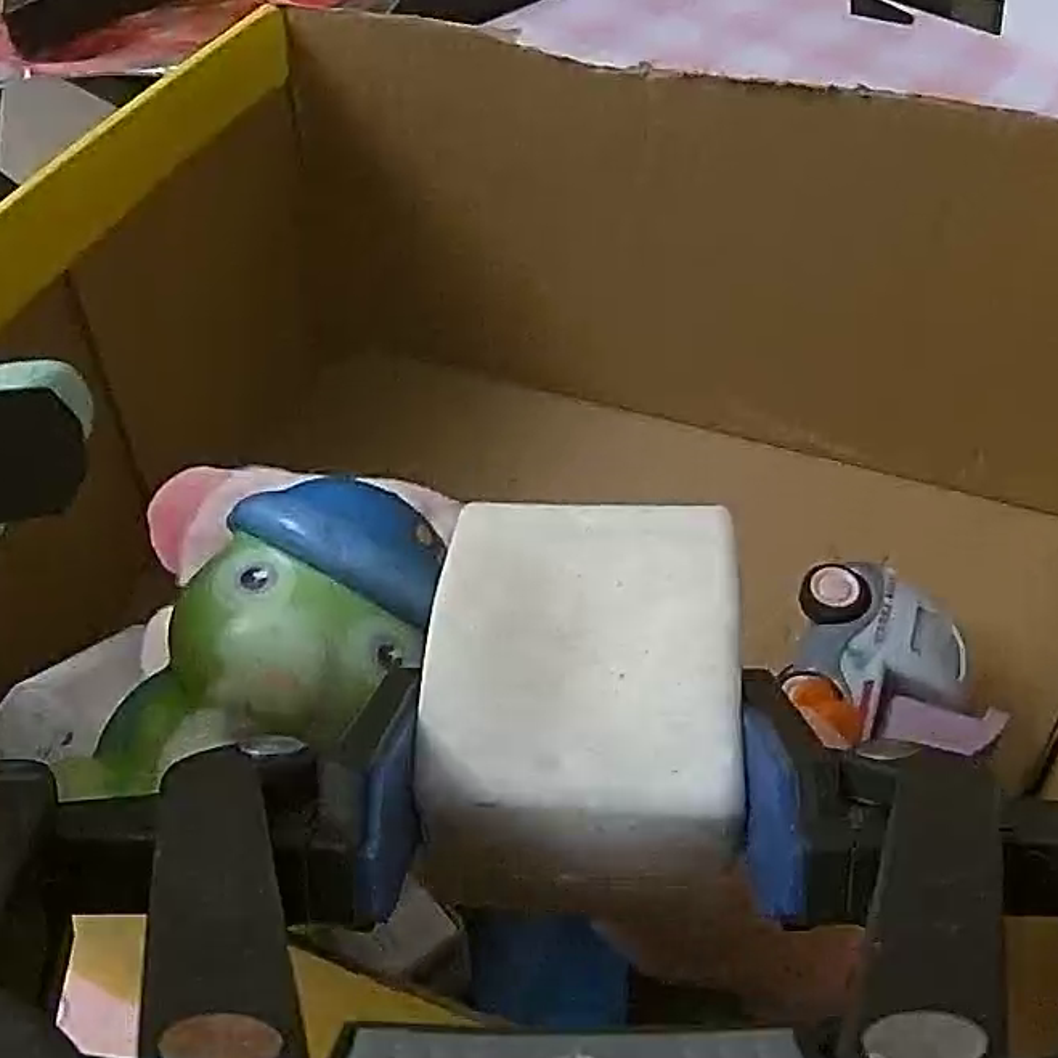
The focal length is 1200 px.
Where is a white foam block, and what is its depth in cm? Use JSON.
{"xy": [581, 768], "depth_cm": 11.6}
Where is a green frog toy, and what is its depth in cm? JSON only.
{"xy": [313, 602], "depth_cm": 17.6}
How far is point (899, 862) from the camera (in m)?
0.076
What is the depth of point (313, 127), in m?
0.333
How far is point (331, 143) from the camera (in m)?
0.334
